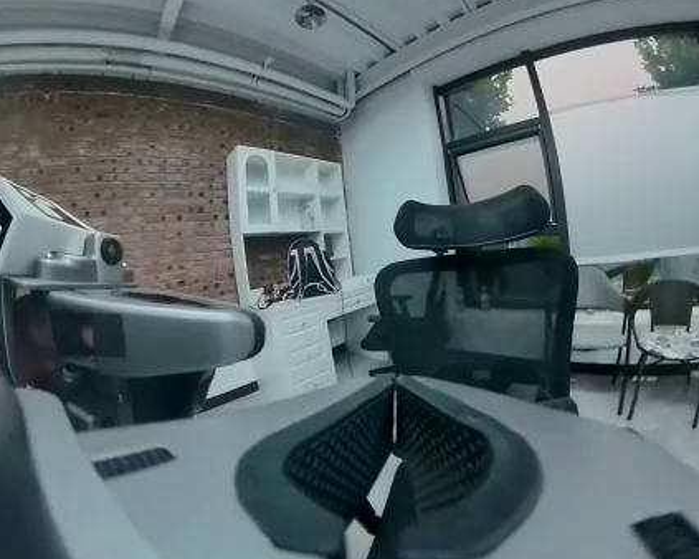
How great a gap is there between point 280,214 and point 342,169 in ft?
3.119

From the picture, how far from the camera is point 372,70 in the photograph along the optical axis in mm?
1960

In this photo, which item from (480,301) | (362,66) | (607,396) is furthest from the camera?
(362,66)

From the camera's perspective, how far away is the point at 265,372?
1795mm

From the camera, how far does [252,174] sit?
69.62 inches

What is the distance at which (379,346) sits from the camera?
5.200 feet

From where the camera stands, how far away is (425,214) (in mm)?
561

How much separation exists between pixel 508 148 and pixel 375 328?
1800mm

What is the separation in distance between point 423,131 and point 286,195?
1294 mm

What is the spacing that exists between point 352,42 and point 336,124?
96.0 cm

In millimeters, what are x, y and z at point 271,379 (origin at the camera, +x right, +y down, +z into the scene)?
(-552, 699, 1713)

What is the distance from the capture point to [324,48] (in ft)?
5.574

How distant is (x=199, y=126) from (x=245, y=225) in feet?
3.053

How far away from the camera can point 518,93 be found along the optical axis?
141.4 cm

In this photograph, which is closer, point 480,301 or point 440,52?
point 480,301

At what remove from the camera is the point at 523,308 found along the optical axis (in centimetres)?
52.4

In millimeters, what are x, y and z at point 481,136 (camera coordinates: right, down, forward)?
(1089, -1209, 1702)

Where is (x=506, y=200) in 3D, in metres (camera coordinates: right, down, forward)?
(0.360, -0.180, 0.485)

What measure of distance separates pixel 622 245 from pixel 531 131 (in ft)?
3.720

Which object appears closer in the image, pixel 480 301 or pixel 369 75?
pixel 480 301

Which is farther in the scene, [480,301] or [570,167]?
[570,167]

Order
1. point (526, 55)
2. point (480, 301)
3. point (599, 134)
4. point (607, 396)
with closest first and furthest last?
point (480, 301) < point (607, 396) < point (599, 134) < point (526, 55)

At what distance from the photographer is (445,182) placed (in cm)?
196.0
